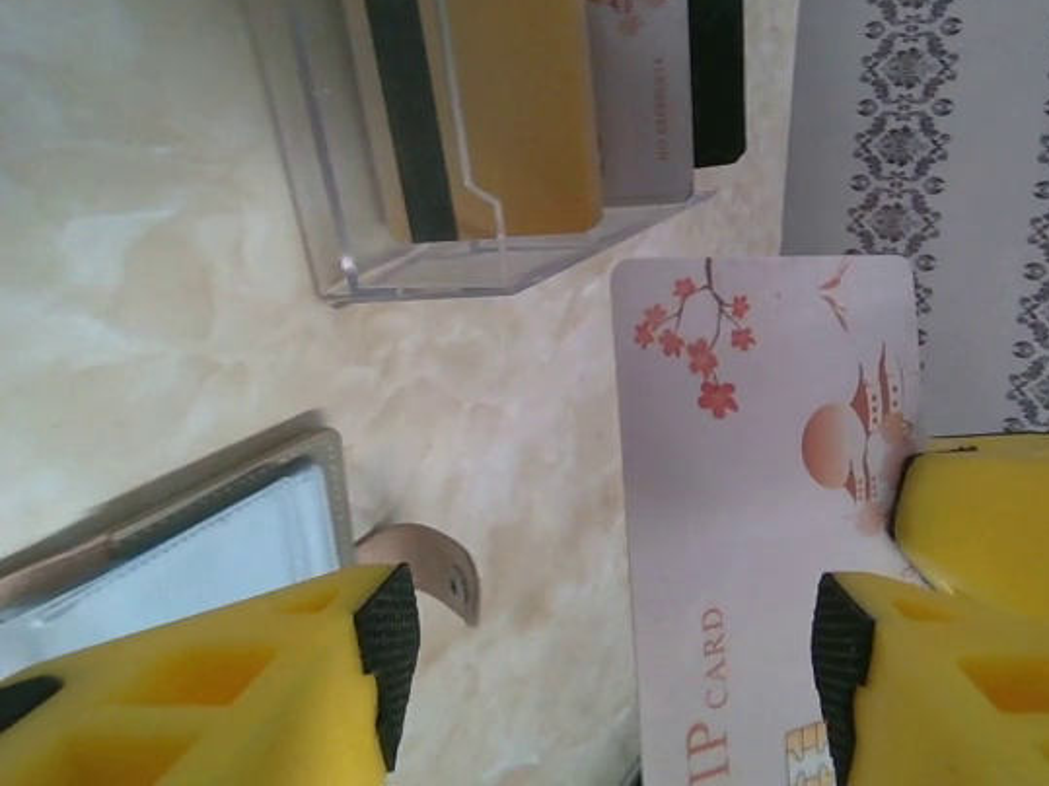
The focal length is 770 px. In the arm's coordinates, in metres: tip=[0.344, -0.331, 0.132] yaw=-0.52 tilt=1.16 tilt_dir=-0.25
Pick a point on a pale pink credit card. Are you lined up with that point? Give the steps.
Pale pink credit card: at (771, 368)
Where the gripper would land if lowered vertically: (57, 453)
Gap right in the picture ~ 0.032 m
Gap up in the picture ~ 0.023 m
Picture right, in the arm's axes = (cos(yaw), sin(yaw)) = (cos(-0.52), sin(-0.52)) = (0.868, -0.497)
Picture up, in the arm's axes = (-sin(yaw), cos(yaw)) = (0.497, 0.868)
Move = gap right * picture right + gap up * picture up = 0.032 * (0.868, -0.497) + 0.023 * (0.497, 0.868) = (0.039, 0.004) m
Goal = tip + move = (0.344, -0.331) + (0.039, 0.004) = (0.383, -0.327) m
Length of the move = sqrt(0.039**2 + 0.004**2) = 0.039 m
Lined up (within 0.02 m)? 0.039 >= 0.02, so no
